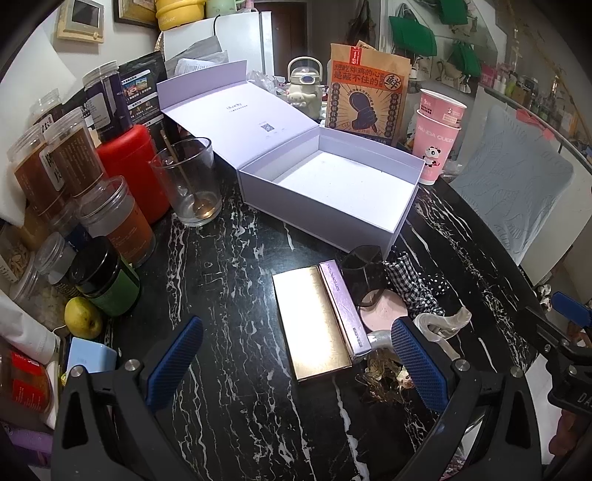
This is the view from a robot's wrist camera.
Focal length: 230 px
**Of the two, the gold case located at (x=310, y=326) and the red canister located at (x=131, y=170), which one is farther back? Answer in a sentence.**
It's the red canister.

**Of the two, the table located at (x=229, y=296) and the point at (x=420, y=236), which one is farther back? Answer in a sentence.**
It's the point at (x=420, y=236).

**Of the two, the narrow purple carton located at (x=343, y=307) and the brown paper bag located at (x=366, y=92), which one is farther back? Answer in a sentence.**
It's the brown paper bag.

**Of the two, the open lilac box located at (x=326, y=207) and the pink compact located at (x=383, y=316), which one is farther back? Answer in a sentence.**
It's the open lilac box.

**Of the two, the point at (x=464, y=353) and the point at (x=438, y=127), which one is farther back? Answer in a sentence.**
It's the point at (x=438, y=127).

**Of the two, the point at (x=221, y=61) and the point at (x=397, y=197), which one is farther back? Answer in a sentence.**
It's the point at (x=221, y=61).

